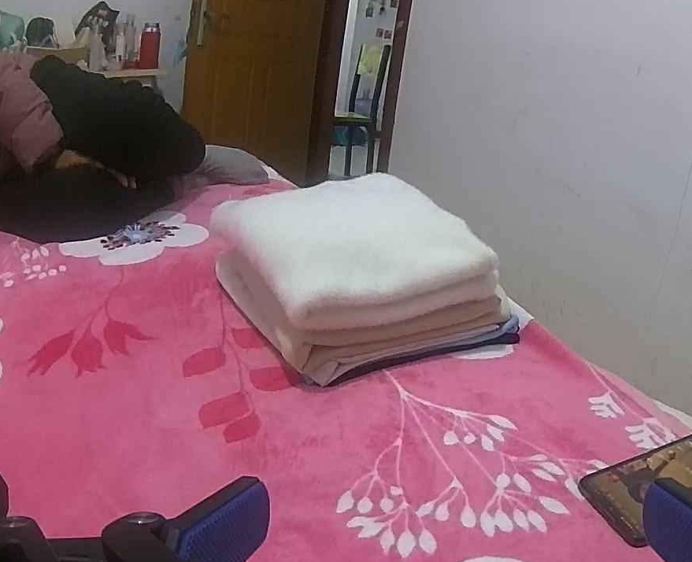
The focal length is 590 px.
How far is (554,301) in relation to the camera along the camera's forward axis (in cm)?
151.9

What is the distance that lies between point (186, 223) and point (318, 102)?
6.591 ft

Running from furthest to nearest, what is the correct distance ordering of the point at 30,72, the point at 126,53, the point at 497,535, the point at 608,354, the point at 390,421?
1. the point at 126,53
2. the point at 608,354
3. the point at 30,72
4. the point at 390,421
5. the point at 497,535

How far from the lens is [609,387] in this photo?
533mm

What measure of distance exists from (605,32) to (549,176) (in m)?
0.421

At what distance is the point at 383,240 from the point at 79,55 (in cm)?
203.4

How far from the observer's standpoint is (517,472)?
412 mm

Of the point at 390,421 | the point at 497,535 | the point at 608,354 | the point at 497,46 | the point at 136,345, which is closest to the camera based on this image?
the point at 497,535

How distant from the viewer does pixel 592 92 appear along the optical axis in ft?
4.370

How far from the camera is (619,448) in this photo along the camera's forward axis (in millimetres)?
442

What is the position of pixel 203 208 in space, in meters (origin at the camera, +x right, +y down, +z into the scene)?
(-0.254, -0.129, 1.025)

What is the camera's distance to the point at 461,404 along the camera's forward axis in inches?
19.61

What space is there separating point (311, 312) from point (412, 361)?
0.127 m

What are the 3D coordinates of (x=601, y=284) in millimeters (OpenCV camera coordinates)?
(629, 0, 1368)

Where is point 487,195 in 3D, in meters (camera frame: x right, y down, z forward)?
(0.417, -0.261, 1.728)

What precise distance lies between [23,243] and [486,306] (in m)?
0.693

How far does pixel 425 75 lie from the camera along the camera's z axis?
1947mm

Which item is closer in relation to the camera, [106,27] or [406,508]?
[406,508]

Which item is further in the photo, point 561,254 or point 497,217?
point 497,217

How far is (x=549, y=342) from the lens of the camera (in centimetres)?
60.9

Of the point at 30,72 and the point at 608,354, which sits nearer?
the point at 30,72

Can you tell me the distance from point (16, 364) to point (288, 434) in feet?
0.999

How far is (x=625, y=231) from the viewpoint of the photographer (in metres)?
1.288
